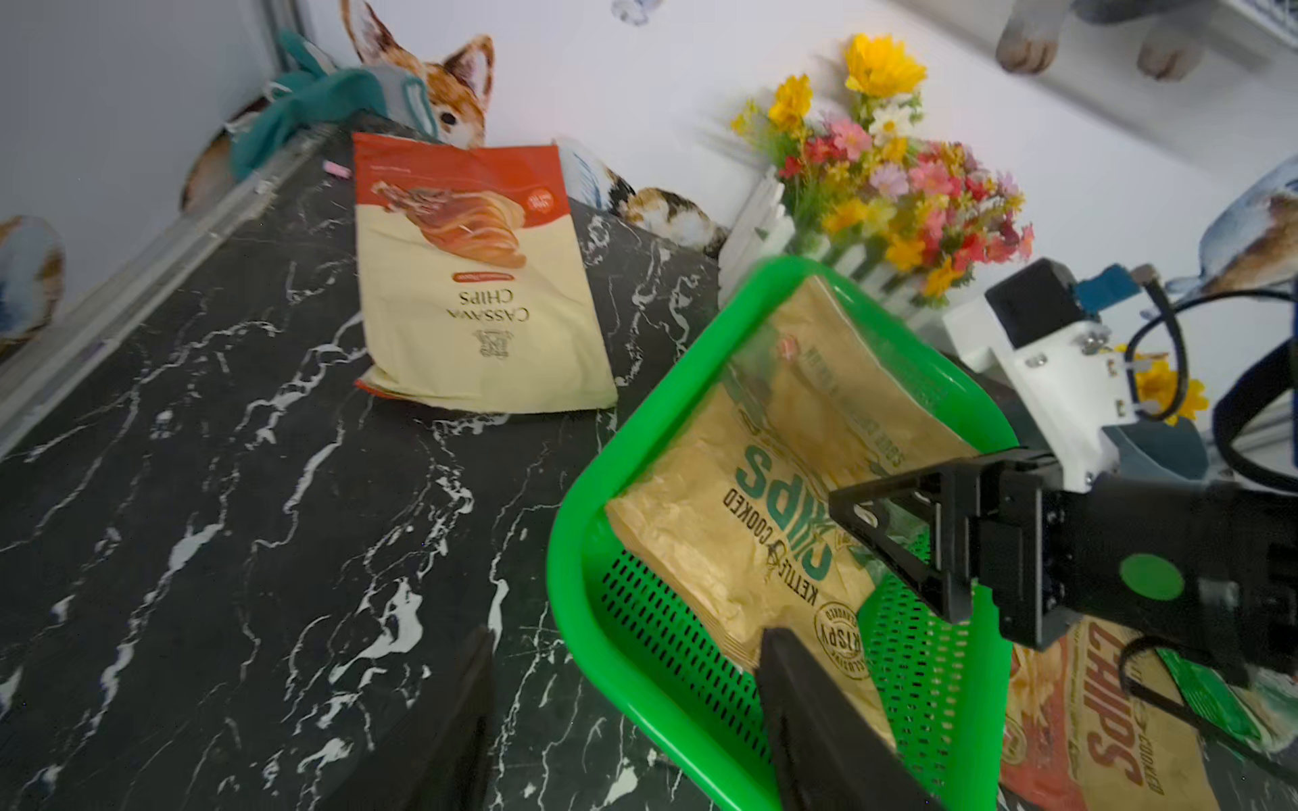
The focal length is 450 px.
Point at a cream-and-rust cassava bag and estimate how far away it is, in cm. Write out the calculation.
Location: (478, 295)
Opposite edges: (358, 278), (584, 270)
Size in pixels = √((584 − 358)² + (278 − 270)²) = 226 px
Physical size ≈ 19.1 cm
Distance from the camera = focal length × physical size / size in pixels = 450 × 19.1 / 226 = 38.0 cm
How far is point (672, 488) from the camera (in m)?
0.27
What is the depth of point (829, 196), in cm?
38.4
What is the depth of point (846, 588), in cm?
30.4
